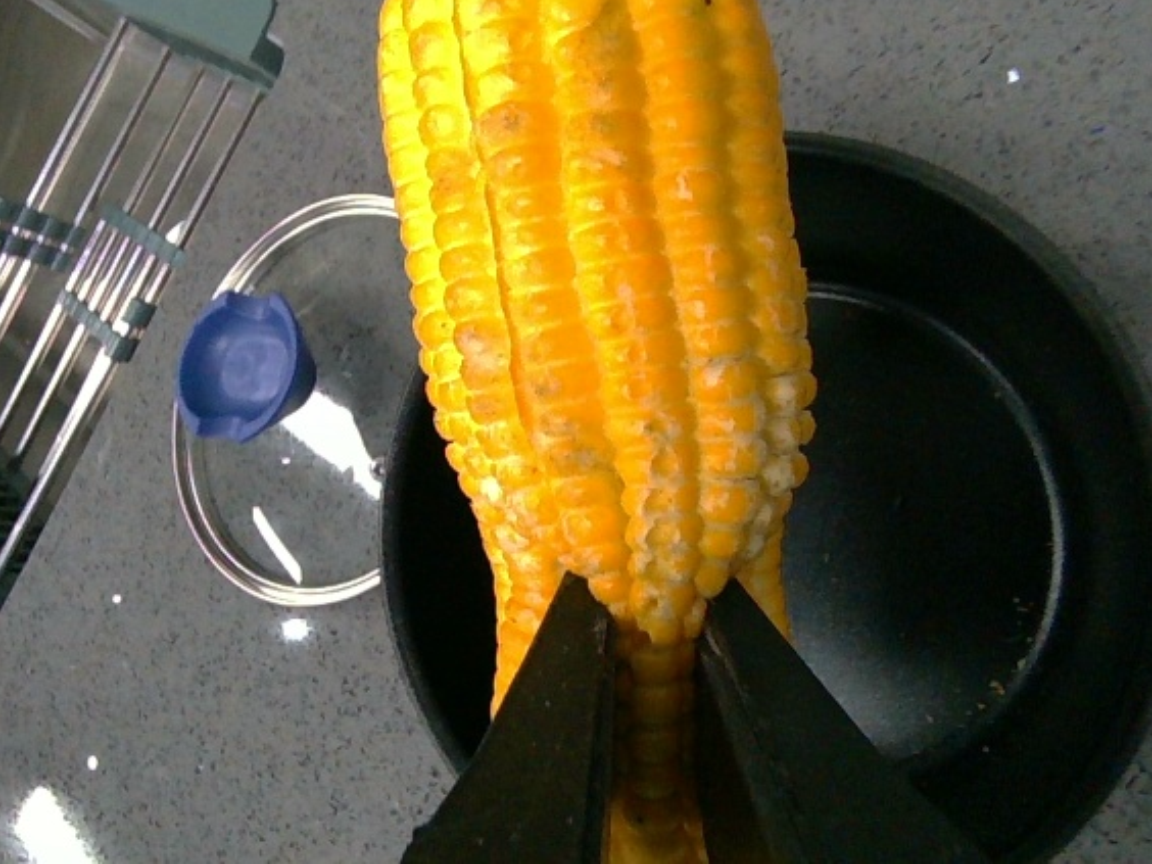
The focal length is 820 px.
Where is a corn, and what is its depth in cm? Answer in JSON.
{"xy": [583, 117], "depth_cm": 8.4}
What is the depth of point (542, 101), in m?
0.085
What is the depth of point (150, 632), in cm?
35.4
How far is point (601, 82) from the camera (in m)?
0.083
